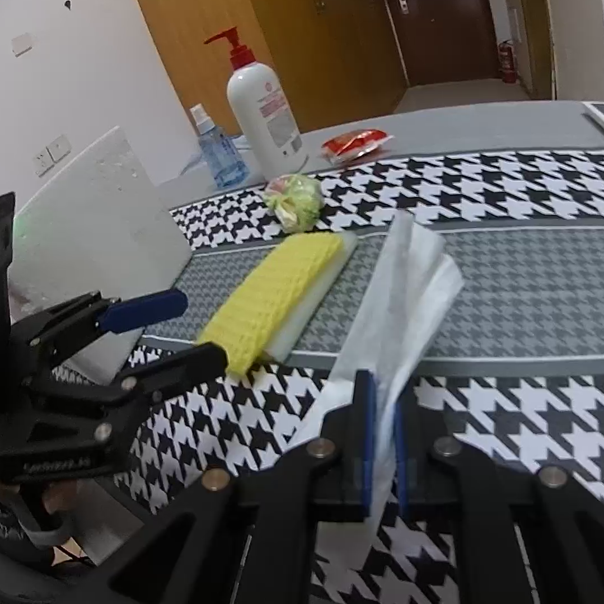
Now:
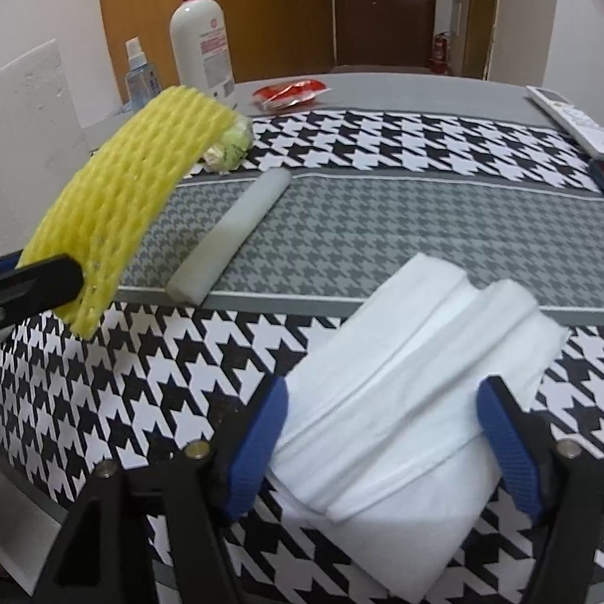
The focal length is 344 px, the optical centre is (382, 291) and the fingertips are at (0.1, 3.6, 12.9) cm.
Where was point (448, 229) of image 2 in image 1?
[500, 282]
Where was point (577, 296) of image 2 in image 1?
out of view
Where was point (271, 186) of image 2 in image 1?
[341, 249]
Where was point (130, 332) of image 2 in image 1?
[224, 384]
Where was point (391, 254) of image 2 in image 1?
[446, 312]
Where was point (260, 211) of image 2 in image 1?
[332, 275]
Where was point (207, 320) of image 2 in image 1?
[288, 376]
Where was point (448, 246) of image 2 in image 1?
[498, 300]
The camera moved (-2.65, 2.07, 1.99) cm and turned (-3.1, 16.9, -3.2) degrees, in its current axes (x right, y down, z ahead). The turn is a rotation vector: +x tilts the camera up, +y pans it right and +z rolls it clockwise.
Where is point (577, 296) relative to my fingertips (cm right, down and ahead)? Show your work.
Match in image 1: out of view, so can't triangulate
Depth by eye ≈ 15.8 cm
Right of the camera ≈ 10.2 cm
Down from the camera ≈ 0.2 cm
Offset = (right, down, depth) − fingertips = (10.2, 0.2, 15.8) − (0.1, 3.6, 12.9) = (10.1, -3.4, 2.9) cm
Between the fingers? no
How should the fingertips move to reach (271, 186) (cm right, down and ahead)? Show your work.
Match in image 1: (341, 249)
Lens distortion: too large to triangulate
Depth by eye ≈ 20.1 cm
Right of the camera ≈ -7.0 cm
Down from the camera ≈ -6.6 cm
Offset = (right, down, depth) − fingertips = (-7.0, -6.6, 20.1) − (0.1, 3.6, 12.9) = (-7.1, -10.2, 7.2) cm
Between the fingers? no
